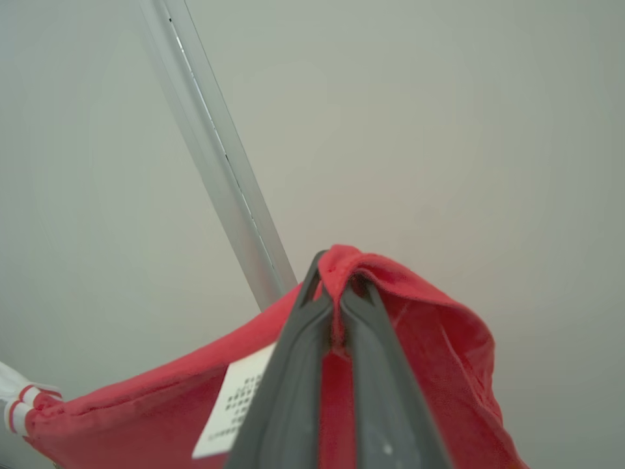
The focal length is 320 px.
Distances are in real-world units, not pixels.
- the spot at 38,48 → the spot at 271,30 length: 39 cm
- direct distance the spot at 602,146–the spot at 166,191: 51 cm
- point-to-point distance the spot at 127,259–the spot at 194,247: 15 cm
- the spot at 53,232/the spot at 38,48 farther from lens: the spot at 53,232
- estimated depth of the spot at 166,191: 47 cm
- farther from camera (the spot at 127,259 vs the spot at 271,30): the spot at 127,259
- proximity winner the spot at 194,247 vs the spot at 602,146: the spot at 602,146
